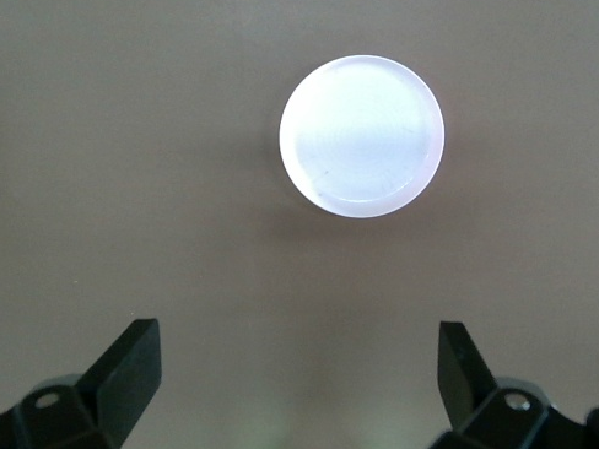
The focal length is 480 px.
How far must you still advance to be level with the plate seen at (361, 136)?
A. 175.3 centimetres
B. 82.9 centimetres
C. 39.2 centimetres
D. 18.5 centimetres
C
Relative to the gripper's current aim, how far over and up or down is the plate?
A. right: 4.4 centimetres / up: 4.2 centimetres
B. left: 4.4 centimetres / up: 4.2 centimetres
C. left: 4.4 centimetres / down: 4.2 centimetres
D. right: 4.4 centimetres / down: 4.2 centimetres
A
